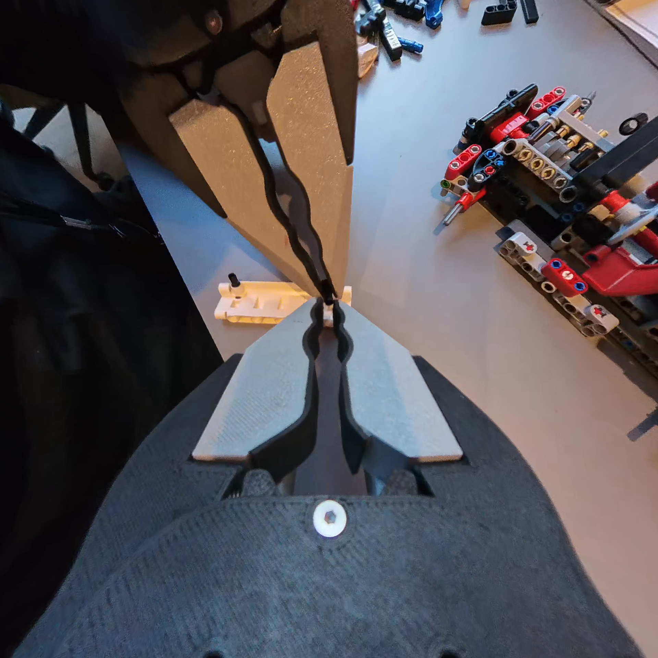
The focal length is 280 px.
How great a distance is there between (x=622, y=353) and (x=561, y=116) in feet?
0.454

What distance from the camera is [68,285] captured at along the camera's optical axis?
175 mm

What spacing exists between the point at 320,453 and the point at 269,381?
0.099 meters

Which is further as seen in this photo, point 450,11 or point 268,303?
point 450,11

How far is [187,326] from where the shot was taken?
0.243 meters

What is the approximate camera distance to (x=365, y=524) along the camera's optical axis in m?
0.049

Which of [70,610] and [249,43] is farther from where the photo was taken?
[249,43]

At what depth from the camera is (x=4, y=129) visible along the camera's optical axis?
0.660ft

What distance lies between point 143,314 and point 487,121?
0.263m

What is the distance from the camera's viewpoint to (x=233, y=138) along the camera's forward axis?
11.2 centimetres

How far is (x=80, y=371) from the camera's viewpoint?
0.541 ft

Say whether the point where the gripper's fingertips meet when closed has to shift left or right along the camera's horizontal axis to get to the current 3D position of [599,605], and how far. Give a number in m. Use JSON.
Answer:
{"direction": "right", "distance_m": 0.043}

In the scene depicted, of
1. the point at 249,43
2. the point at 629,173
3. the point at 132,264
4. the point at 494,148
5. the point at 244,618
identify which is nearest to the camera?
the point at 244,618

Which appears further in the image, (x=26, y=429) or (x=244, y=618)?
(x=26, y=429)

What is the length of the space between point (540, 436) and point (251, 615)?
0.172 metres

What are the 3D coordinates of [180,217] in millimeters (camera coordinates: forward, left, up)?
(214, 115, 86)

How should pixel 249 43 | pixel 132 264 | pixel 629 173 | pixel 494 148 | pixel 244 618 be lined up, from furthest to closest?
pixel 132 264 → pixel 494 148 → pixel 629 173 → pixel 249 43 → pixel 244 618

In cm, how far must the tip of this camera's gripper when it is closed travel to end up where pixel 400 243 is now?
7.5

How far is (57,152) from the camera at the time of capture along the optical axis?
119.0 cm

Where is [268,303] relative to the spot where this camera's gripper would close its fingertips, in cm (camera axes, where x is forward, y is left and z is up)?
(3.3, 4.0, 0.3)

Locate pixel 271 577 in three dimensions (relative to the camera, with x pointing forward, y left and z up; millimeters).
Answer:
(43, 9, -39)

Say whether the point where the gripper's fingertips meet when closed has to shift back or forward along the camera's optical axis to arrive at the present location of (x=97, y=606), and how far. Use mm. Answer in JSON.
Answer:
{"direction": "back", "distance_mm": 113}

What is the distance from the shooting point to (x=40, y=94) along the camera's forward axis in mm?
221

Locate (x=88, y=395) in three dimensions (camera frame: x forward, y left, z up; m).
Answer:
(0.168, 0.146, -0.040)

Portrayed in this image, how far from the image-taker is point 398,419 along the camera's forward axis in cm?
7.3

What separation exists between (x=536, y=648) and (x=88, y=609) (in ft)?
0.205

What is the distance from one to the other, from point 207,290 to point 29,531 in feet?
0.526
